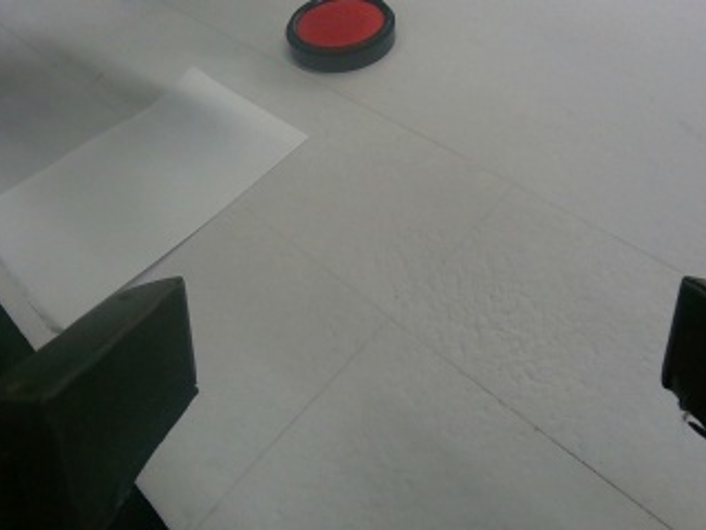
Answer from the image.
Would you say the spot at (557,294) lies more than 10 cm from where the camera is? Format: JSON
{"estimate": true}

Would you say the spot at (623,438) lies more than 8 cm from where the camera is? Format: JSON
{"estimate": true}

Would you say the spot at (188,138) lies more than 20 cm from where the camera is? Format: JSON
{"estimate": true}

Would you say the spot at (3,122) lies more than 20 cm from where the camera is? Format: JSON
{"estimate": true}

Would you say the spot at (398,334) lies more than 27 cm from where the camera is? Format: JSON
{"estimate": false}

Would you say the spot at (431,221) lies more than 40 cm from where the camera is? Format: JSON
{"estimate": false}

